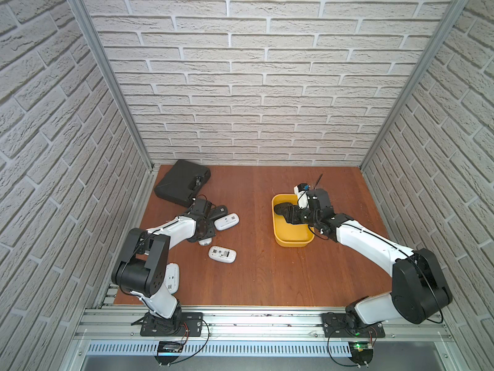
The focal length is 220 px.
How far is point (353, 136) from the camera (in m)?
1.120
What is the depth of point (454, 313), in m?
0.724
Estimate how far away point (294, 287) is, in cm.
83.6
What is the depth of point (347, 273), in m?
0.873
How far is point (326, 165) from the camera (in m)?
1.269
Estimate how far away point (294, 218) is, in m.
0.791
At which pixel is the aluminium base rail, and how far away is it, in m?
(260, 332), 0.765 m
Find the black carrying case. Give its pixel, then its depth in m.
(180, 185), 1.070 m
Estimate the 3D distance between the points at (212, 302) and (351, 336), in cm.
48.0
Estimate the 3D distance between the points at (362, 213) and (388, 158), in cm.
28.9
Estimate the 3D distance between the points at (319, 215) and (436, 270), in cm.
29.3
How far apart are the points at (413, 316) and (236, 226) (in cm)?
66.8
